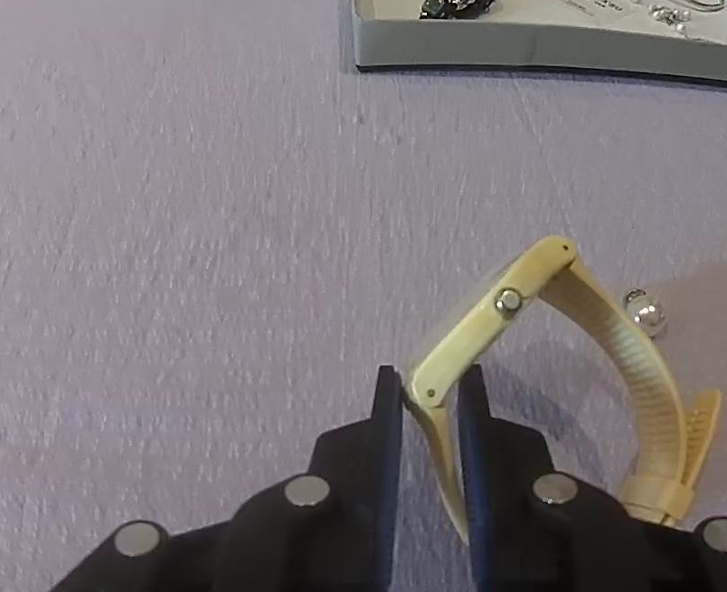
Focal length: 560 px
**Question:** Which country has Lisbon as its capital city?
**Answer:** Portugal

**Question:** the depth at the point seen at 649,380, in inches? Leave out the unit.
**Answer:** 4.3

**Question:** Need depth of the cream watch seen at 467,340 from the camera. (Unit: inches) Leave out the unit.
**Answer:** 4.2

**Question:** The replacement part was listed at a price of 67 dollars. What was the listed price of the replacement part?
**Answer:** 67 dollars

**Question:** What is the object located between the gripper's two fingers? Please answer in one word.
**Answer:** Watch

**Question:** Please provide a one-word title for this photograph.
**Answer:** Grasping

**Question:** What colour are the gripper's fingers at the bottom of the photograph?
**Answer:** The gripper's fingers are black.

